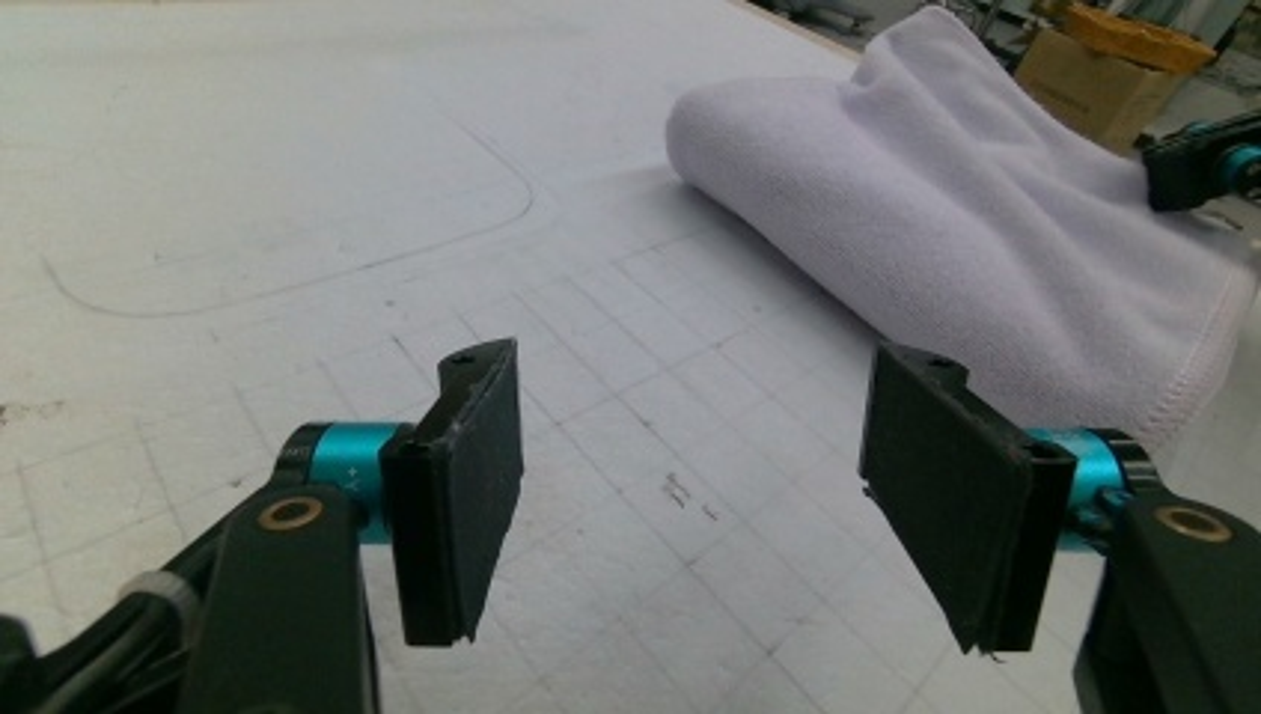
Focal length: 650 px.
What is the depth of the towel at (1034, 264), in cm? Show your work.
Actual size ≈ 17.7 cm
Edges: (789, 77), (1208, 397)
Apparent size = √((1208 - 789)² + (397 - 77)²) = 527 px
Distance from the camera = focal length × actual size / apparent size = 650 × 17.7 / 527 = 21.8 cm
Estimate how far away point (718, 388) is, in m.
0.186
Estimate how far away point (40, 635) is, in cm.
10.6
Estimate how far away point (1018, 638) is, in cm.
7.2
